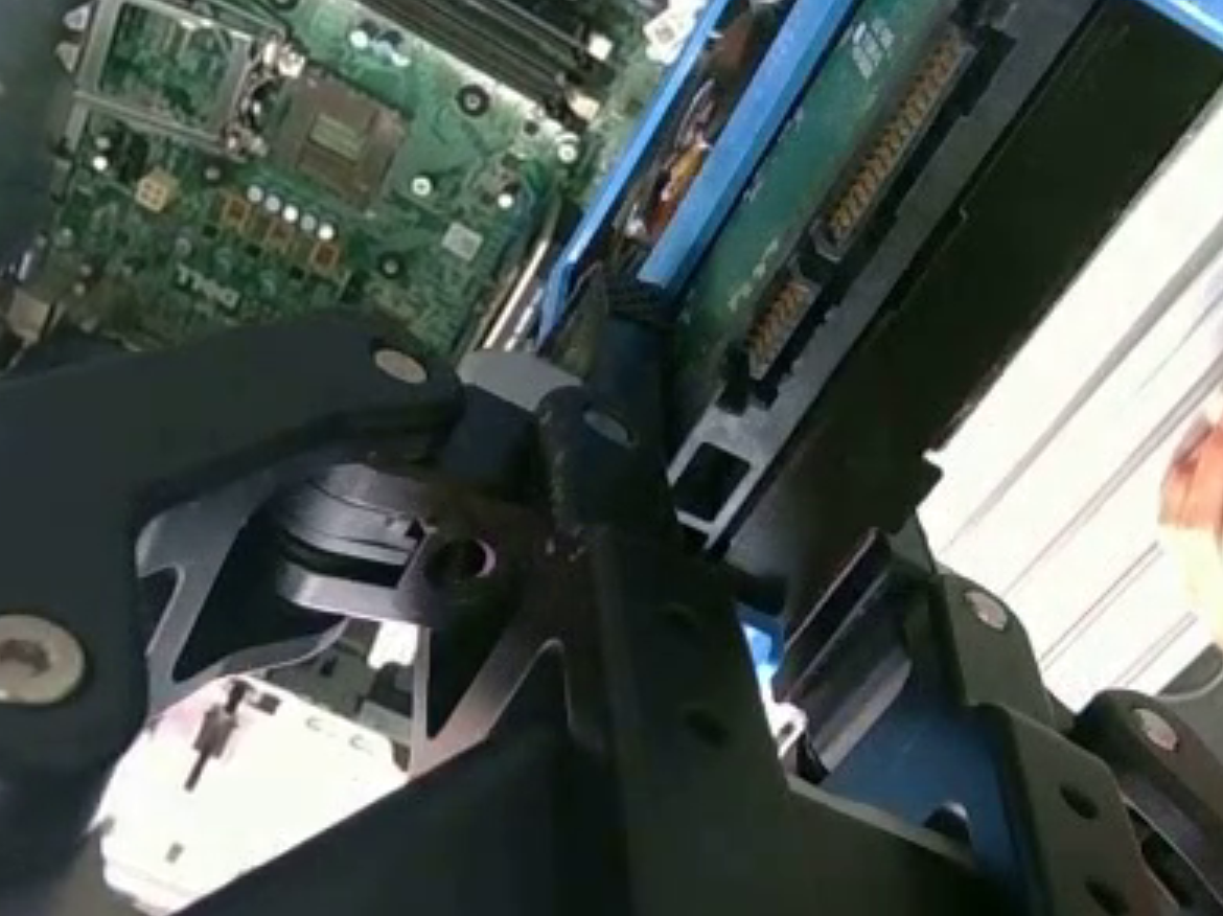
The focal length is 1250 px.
Operator: For a two-finger grasp, how wide is the square chip seen at (x=343, y=139)?
Robot: 1.6 inches or so.
Operator: What depth would a depth sensor at the camera report for the square chip seen at (x=343, y=139)?
Robot: Maybe 18.1 inches.
